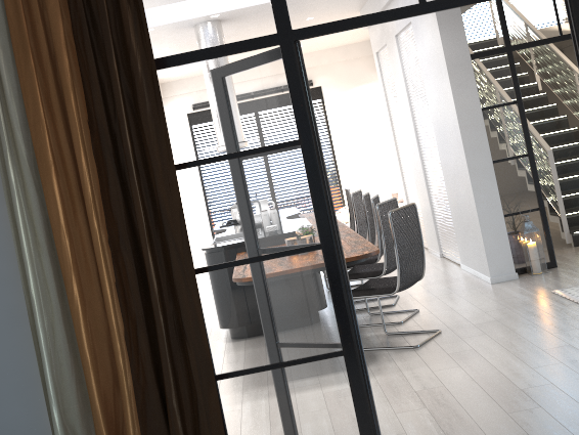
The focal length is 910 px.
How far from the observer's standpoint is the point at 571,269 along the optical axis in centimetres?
865

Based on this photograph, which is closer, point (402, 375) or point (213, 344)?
point (213, 344)

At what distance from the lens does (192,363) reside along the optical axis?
402 cm

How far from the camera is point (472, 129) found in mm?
8606

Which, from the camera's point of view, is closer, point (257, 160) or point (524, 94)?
point (257, 160)

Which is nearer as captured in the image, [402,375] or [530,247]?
[402,375]

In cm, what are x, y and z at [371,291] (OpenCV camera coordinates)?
(61, 54, 687)

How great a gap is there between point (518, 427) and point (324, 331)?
44.1 inches

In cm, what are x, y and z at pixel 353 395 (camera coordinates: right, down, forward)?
(30, 85, 446)

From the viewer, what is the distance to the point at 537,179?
8840 mm

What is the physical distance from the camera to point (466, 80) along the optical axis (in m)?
8.57

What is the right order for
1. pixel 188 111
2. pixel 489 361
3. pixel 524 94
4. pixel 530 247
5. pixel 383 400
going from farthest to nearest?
pixel 524 94 > pixel 530 247 > pixel 489 361 > pixel 383 400 > pixel 188 111

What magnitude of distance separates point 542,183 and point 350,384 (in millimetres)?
6513

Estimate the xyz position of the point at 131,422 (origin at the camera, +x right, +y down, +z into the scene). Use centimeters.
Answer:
(-70, 90, 404)

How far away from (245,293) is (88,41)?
4.63ft

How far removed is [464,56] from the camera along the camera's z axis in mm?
8566

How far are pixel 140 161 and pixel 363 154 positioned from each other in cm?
1311

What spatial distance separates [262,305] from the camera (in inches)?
174

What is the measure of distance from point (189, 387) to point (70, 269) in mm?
748

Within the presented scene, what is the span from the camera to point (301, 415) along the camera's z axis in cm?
447

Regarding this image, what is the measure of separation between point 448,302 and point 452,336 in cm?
132

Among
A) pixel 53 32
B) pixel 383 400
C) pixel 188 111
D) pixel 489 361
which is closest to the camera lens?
pixel 53 32

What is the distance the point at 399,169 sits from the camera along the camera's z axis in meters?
12.7
